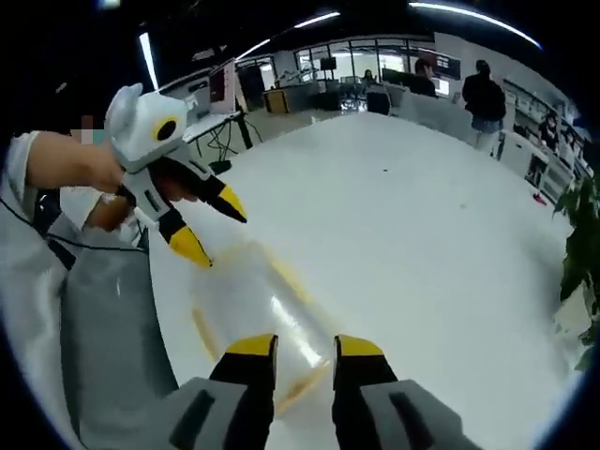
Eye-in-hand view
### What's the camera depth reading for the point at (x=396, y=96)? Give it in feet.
About 4.8 feet

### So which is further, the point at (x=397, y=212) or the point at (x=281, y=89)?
The point at (x=281, y=89)

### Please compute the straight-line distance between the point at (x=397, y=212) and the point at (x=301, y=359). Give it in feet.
About 1.0 feet

